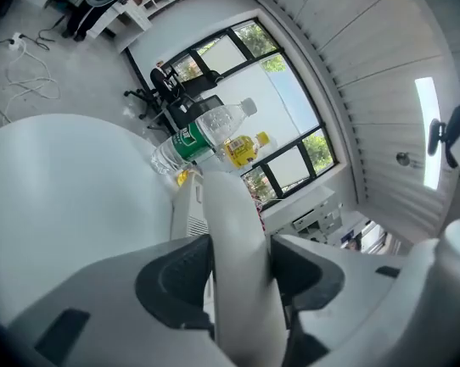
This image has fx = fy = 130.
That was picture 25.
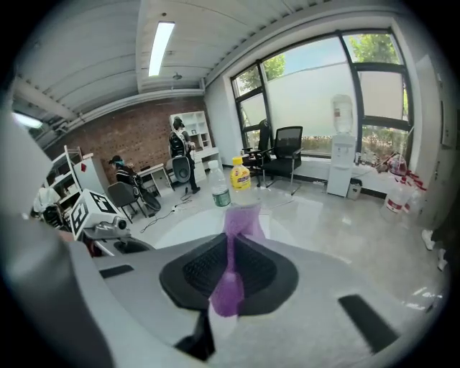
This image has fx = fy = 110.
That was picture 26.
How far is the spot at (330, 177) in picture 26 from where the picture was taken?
1.20 m
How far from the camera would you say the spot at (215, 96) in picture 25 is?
1.64 m
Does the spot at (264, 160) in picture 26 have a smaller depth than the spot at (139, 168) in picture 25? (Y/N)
N
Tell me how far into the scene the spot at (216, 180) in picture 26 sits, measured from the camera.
0.36 m
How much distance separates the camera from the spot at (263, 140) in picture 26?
1.92 m
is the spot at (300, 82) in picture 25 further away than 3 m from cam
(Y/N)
N
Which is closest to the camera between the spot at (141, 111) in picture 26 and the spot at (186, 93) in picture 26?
The spot at (141, 111) in picture 26
